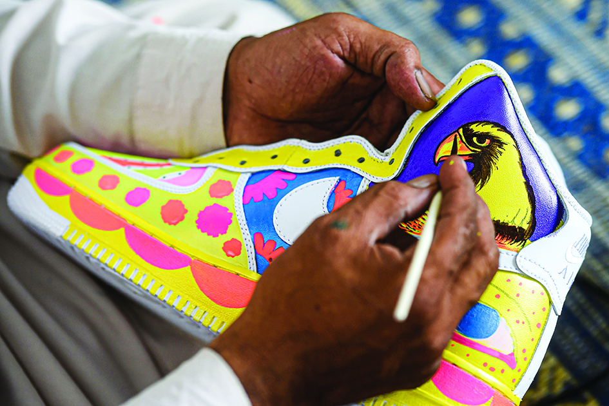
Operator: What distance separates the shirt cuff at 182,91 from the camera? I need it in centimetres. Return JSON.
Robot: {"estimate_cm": 32}
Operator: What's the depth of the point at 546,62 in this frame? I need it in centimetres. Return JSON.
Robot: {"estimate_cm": 40}
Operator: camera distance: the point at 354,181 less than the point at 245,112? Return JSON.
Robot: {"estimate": true}
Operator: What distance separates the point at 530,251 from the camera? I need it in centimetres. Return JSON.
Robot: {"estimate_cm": 23}
